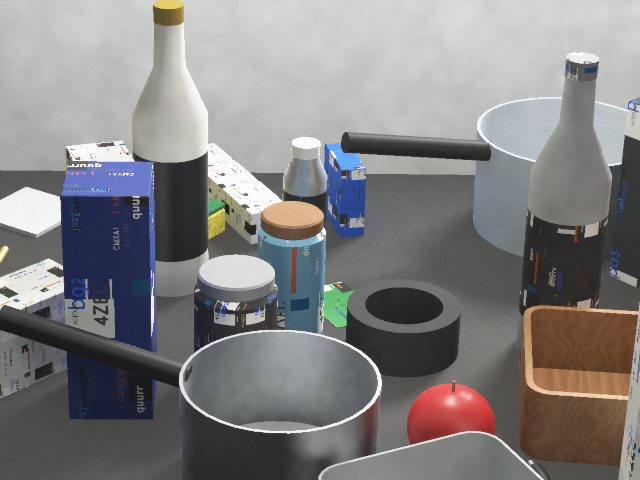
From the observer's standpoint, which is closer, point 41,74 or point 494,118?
point 494,118

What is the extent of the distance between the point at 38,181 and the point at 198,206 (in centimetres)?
34.9

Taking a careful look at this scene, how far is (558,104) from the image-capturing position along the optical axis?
2.016 metres

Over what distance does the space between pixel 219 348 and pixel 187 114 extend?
0.970 feet

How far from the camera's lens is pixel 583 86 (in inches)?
62.58

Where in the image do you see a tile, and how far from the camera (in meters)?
(30, 212), 1.960 meters

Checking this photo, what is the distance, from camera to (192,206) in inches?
69.34

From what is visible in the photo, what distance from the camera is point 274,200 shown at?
1926 mm

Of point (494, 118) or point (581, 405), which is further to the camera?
point (494, 118)

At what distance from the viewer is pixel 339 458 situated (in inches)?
56.01

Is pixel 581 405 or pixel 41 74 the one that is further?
pixel 41 74

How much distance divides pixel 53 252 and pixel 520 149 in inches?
21.75

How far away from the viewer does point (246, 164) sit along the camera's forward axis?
232.8 centimetres

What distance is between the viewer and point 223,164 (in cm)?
201.1

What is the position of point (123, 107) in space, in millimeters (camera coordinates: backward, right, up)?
(-2286, -256, 173)

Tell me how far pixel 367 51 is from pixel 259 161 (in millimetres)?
208

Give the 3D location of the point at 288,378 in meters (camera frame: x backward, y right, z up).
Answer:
(-1.561, -0.028, -0.123)

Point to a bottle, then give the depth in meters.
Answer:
(174, 155), 1.728 meters

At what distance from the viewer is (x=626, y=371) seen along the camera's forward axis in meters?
1.673
